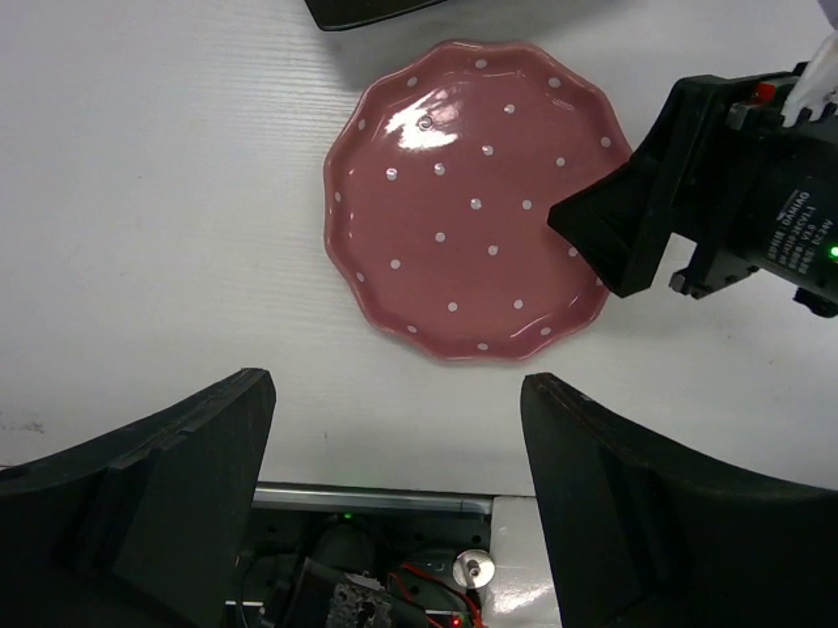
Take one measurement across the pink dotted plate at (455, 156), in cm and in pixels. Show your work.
Physical size ~ 18.7 cm
Edge pixels: (477, 45), (477, 356)
Apparent size = 356 - 45 = 311 px
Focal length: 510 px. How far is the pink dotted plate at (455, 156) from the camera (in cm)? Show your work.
Distance = focal length * physical size / apparent size = 510 * 18.7 / 311 = 30.7 cm
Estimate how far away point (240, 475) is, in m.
0.120
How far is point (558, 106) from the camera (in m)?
0.311
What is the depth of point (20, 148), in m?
0.321
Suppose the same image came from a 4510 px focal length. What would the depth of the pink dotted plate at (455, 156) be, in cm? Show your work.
Distance = focal length * physical size / apparent size = 4510 * 18.7 / 311 = 271.2 cm
